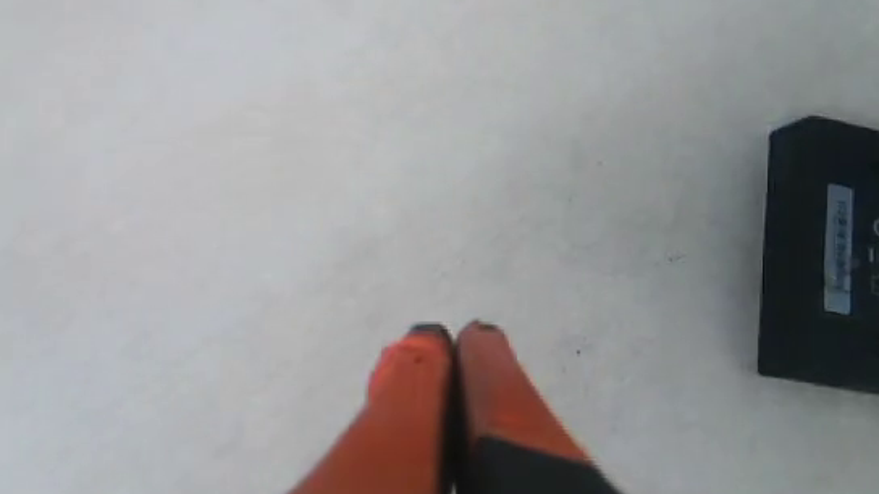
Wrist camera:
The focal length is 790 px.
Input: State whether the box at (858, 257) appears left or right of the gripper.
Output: right
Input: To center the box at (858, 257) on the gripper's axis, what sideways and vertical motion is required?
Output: 12.3 centimeters right / 3.9 centimeters down
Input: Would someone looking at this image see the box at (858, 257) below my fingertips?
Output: no
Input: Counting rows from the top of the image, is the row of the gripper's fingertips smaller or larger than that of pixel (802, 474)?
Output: smaller
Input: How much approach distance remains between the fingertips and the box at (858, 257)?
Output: 11.8 centimeters
